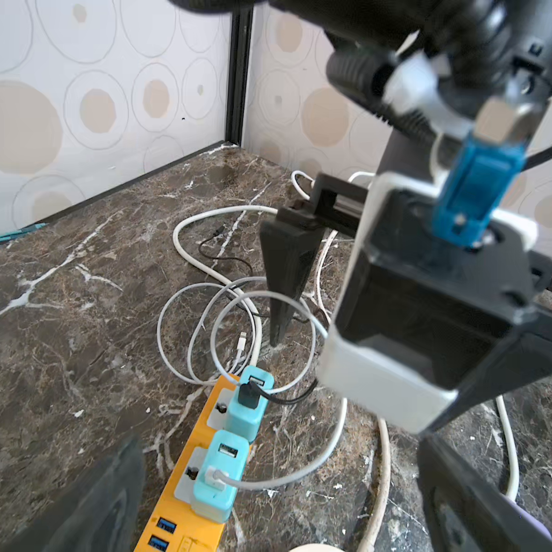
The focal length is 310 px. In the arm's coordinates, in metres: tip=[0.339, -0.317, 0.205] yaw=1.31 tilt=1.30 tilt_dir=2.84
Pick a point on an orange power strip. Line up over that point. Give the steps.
Orange power strip: at (175, 531)
Where the gripper would land: below the picture
Gap right in the picture ≈ -0.043 m
Gap up in the picture ≈ 0.010 m
Picture right, in the arm's axes = (cos(yaw), sin(yaw)) = (cos(1.31), sin(1.31)) = (0.258, 0.966)
Picture up, in the arm's axes = (-sin(yaw), cos(yaw)) = (-0.966, 0.258)
Move = gap right × picture right + gap up × picture up = -0.043 × (0.258, 0.966) + 0.010 × (-0.966, 0.258) = (-0.021, -0.039) m
New position = tip + move = (0.339, -0.317) + (-0.021, -0.039) = (0.318, -0.356) m
Length of the move = √((-0.021)² + (-0.039)²) = 0.044 m
Lined up to begin with (within 0.02 m)? 0.044 ≥ 0.02, so no
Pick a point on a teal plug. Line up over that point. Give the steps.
Teal plug: at (246, 409)
Where the gripper would land: below the picture
Gap right in the picture ≈ -0.004 m
Gap up in the picture ≈ 0.069 m
Picture right, in the arm's axes = (cos(yaw), sin(yaw)) = (cos(1.31), sin(1.31)) = (0.258, 0.966)
Picture up, in the arm's axes = (-sin(yaw), cos(yaw)) = (-0.966, 0.258)
Move = gap right × picture right + gap up × picture up = -0.004 × (0.258, 0.966) + 0.069 × (-0.966, 0.258) = (-0.068, 0.014) m
New position = tip + move = (0.339, -0.317) + (-0.068, 0.014) = (0.271, -0.303) m
Length of the move = √((-0.068)² + 0.014²) = 0.069 m
Lined up to begin with (within 0.02 m)? 0.069 ≥ 0.02, so no
